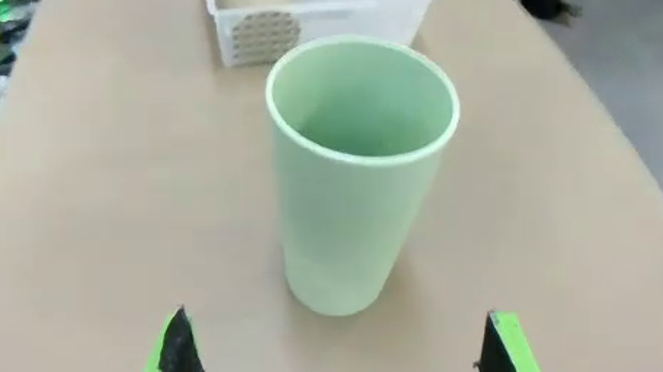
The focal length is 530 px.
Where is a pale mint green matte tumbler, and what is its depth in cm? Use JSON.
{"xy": [364, 111], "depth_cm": 28.5}
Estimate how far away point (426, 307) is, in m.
0.334
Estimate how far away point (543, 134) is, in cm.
45.6
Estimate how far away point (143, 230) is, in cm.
35.6
